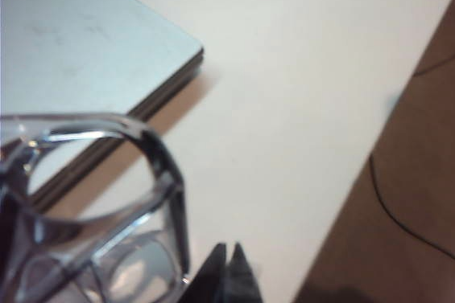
My fingers reach the laptop at pixel (84,49) once I move 8 cm to the left, 2 cm up and 11 cm forward.
